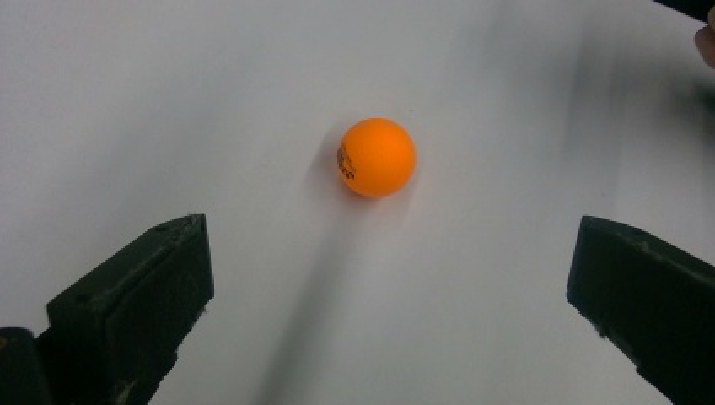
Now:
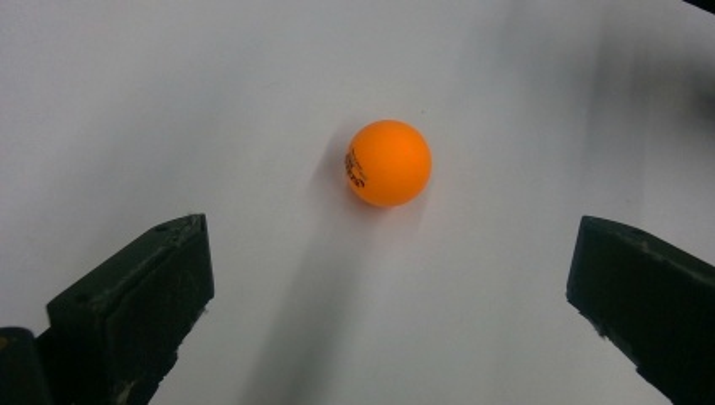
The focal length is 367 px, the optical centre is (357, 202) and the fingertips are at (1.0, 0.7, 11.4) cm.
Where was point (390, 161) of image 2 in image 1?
[378, 155]
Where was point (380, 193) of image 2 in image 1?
[369, 184]
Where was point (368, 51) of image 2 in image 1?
[360, 53]
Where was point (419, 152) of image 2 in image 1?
[405, 148]
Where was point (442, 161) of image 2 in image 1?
[429, 156]
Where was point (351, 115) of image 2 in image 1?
[343, 114]
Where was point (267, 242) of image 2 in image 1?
[264, 231]
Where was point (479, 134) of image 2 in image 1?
[464, 131]
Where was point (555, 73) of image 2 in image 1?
[537, 74]
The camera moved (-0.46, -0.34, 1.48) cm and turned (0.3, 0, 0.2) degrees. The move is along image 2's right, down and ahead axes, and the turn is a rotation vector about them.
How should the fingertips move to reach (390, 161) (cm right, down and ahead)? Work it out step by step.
Match in image 1: (378, 155)
Lens distortion: small
Without the rotation = (378, 155) rotated by (-0.3, 0, -0.2) degrees = (378, 157)
Shift in x = 378 - 390 = -12 px
Pixels from centre = 378 - 357 = 21 px
Depth = (focal length × move right - pixels from centre × move ahead) / shift = (367 × (-0.46) - 21 × 1.48) / (-12) = (-168.82 - 31.08) / (-12) = -199.9 / (-12) = 16.7 cm
Right of the camera = (x - centre x) × depth / focal length = (390 - 357) × 16.7 / 367 = 1.5 cm
Down from the camera = (y - centre y) × depth / focal length = (161 - 202) × 16.7 / 367 = -1.9 cm
From the fingertips = (right, down, depth) - fingertips = (1.5, -1.9, 16.7) - (1.0, 0.7, 11.4) = (0.5, -2.6, 5.3) cm
Between the fingers? no
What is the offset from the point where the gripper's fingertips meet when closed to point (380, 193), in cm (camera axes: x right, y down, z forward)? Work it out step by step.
Match in image 1: (369, 184)
Lens distortion: small
Without the rotation = (369, 184) rotated by (-0.3, 0, -0.2) degrees = (369, 186)
Shift in x = 369 - 380 = -11 px
Pixels from centre = 369 - 357 = 12 px
Depth = (focal length × move right - pixels from centre × move ahead) / shift = (367 × (-0.46) - 12 × 1.48) / (-11) = (-168.82 - 17.76) / (-11) = -186.58 / (-11) = 17.0 cm
Right of the camera = (x - centre x) × depth / focal length = (380 - 357) × 17.0 / 367 = 1.1 cm
Down from the camera = (y - centre y) × depth / focal length = (193 - 202) × 17.0 / 367 = -0.4 cm
From the fingertips = (right, down, depth) - fingertips = (1.1, -0.4, 17.0) - (1.0, 0.7, 11.4) = (0.1, -1.1, 5.6) cm
Between the fingers? no
